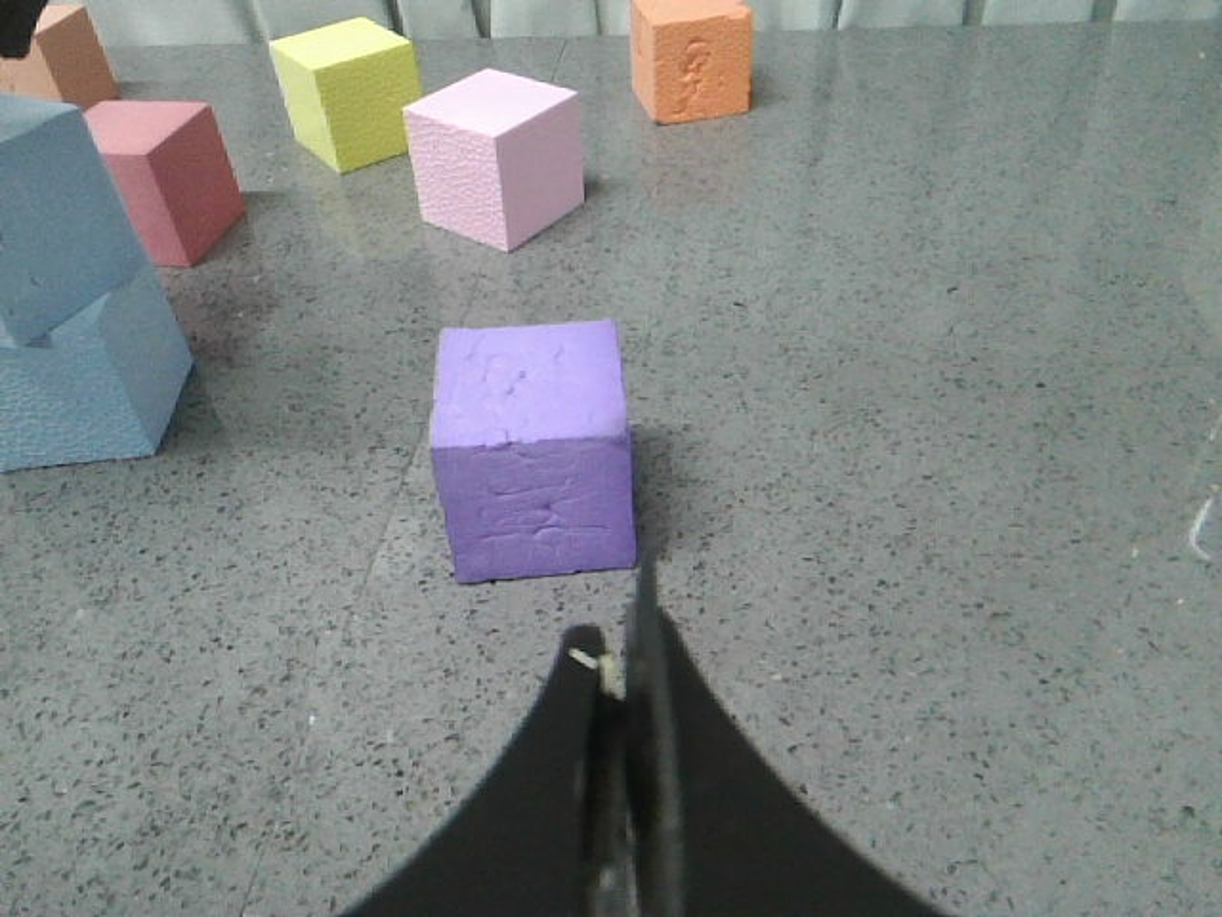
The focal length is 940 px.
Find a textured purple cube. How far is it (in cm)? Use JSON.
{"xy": [527, 438], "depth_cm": 26.9}
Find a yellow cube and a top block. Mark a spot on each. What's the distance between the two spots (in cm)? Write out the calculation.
Yellow cube: pixel (350, 75), depth ≈ 51.5 cm
Top block: pixel (690, 42), depth ≈ 54.0 cm
Difference in the image plane ≈ 18.9 cm
Depth difference = 54.0 - 51.5 = 2.5 cm
Straight-line distance = sqrt(difference in the image plane^2 + depth difference^2) = sqrt(18.9^2 + 2.5^2) = 19.1 cm
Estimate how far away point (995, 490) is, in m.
0.324
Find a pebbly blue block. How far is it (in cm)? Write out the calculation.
Location: (69, 247)
Edge pixels: (73, 106), (73, 314)
Size in pixels = 314 - 106 = 208 px
Physical size ≈ 7.0 cm
Depth = focal length * physical size / size in pixels = 940 * 7.0 / 208 = 31.6 cm
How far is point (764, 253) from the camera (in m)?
0.450
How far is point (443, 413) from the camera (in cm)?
27.8
